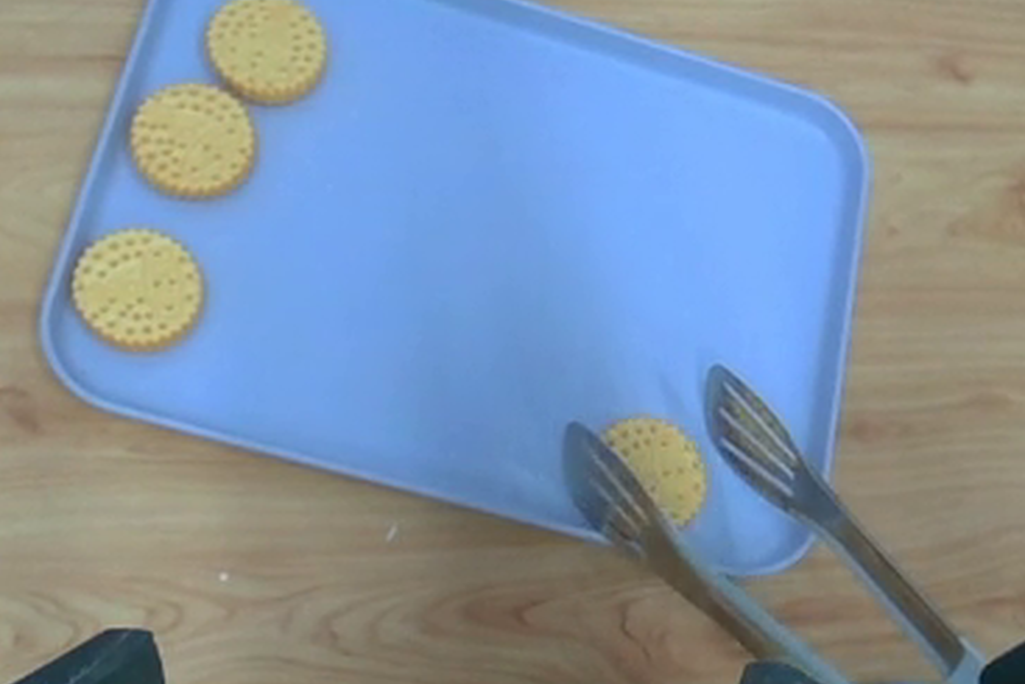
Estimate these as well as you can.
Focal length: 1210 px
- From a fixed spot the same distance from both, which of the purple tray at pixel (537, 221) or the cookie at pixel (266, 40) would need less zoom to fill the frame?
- The purple tray.
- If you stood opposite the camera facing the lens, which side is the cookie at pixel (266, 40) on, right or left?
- Right.
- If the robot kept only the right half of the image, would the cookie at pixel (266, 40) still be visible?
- No.
